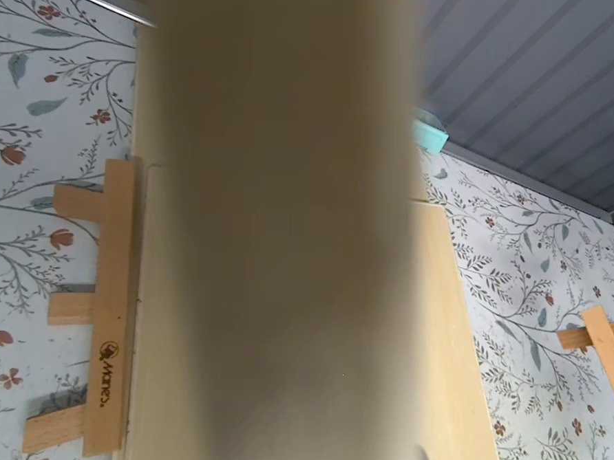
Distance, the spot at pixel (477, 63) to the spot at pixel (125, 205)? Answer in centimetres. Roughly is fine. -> About 42 centimetres.
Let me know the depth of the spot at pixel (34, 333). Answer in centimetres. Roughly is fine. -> About 35 centimetres.
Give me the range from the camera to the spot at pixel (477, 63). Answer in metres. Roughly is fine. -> About 0.54 metres.
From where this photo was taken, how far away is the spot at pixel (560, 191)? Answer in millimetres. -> About 701 millimetres.
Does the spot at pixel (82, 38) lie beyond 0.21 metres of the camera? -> Yes.
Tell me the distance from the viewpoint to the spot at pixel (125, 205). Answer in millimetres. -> About 359 millimetres.
